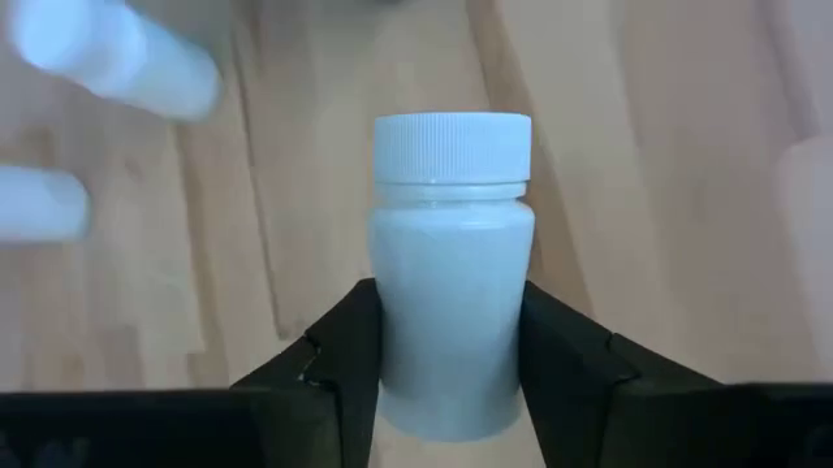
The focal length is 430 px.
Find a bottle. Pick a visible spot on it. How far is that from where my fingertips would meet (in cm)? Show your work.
Where the fingertips would meet: at (455, 303), depth ≈ 10.9 cm
Bottle: at (453, 260), depth ≈ 8.3 cm
Forward = object depth - fingertip depth = 8.3 - 10.9 = -2.6 cm
Right of the fingertips ≈ -0.3 cm
Down from the fingertips ≈ -1.3 cm
Distance = √(forward² + right² + down²) = √((-2.6)² + (-0.3)² + (-1.3)²) = 2.9 cm
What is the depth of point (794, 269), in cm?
15.2
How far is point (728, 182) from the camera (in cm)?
15.8
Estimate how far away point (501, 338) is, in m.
0.090
